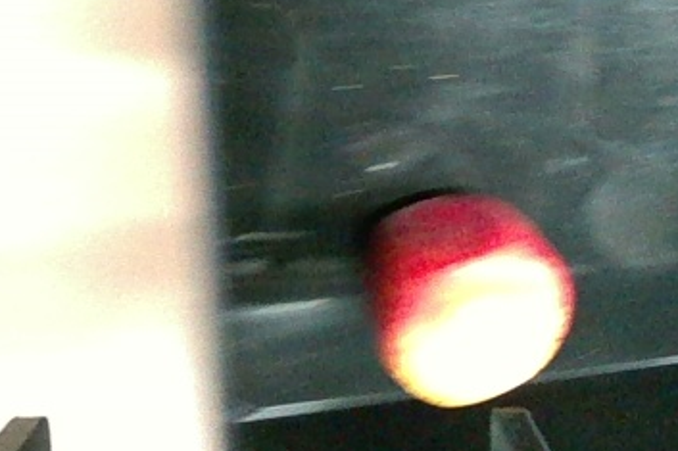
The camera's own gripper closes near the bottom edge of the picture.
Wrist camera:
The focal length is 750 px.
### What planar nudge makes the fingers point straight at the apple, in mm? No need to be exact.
right 62 millimeters, up 2 millimeters

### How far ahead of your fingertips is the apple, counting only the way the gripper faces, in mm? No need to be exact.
~92 millimeters

